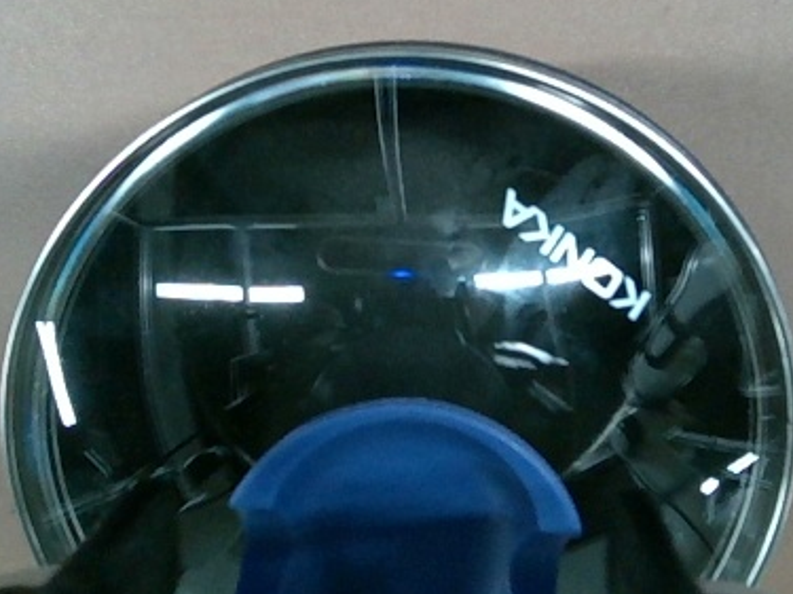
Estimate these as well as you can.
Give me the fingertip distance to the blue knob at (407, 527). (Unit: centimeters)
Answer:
~3.2 centimeters.
